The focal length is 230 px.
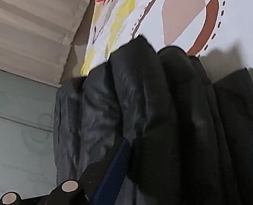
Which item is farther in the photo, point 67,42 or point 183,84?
point 67,42

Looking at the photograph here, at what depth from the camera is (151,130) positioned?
0.121 metres

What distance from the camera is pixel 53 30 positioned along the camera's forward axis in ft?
6.182

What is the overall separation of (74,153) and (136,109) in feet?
0.214

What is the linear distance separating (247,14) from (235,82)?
68 mm

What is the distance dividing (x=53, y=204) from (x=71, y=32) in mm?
2014

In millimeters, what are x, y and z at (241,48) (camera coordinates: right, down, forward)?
(92, -44, 164)

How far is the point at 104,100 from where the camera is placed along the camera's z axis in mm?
152

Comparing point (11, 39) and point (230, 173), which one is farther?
point (11, 39)

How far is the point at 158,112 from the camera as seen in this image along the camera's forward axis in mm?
123

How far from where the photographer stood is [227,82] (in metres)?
0.153

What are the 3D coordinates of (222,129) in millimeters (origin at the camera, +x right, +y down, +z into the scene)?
(57, 17, 128)

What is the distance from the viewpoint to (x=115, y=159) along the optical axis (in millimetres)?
103

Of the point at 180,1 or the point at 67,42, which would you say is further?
the point at 67,42

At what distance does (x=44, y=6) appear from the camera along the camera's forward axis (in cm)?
175.1

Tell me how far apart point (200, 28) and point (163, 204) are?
0.192 meters

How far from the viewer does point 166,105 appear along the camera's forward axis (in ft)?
0.411
